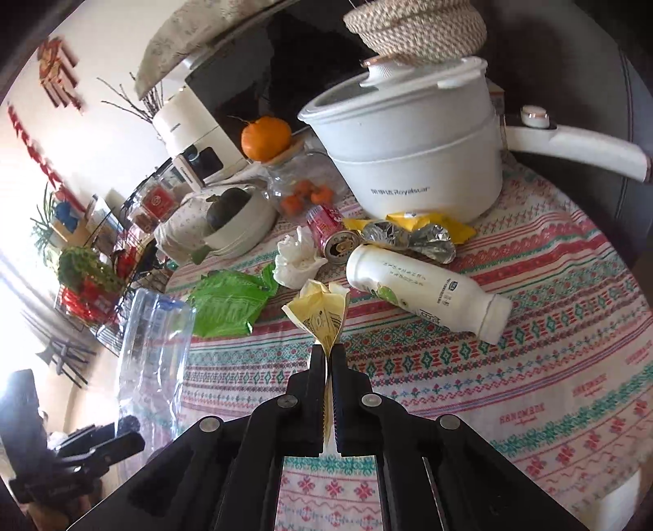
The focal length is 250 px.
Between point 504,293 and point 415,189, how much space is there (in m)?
0.133

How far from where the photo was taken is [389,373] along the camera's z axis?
0.700 feet

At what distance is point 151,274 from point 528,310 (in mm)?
872

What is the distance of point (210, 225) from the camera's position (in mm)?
455

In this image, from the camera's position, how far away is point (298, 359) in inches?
10.66

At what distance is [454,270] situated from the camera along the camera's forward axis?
0.238m

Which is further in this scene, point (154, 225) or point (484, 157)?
point (154, 225)

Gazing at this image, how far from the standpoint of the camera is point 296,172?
1.231 feet

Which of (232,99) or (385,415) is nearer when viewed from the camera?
(385,415)

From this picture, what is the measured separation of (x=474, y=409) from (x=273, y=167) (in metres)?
0.410

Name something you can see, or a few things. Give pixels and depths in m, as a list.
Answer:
- green wrapper (229,302): 0.301 m
- cream snack pouch (320,314): 0.139 m

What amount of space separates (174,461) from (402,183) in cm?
25.8

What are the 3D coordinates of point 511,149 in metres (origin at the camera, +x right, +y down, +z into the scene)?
(0.202, -0.152, 0.189)

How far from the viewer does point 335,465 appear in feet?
0.599

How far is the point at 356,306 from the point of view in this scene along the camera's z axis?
10.81 inches

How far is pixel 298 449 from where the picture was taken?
6.4 centimetres

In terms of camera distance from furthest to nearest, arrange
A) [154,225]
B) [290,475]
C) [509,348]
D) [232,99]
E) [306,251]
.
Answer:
1. [154,225]
2. [232,99]
3. [306,251]
4. [290,475]
5. [509,348]

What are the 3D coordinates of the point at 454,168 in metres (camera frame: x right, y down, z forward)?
(0.119, -0.112, 0.197)
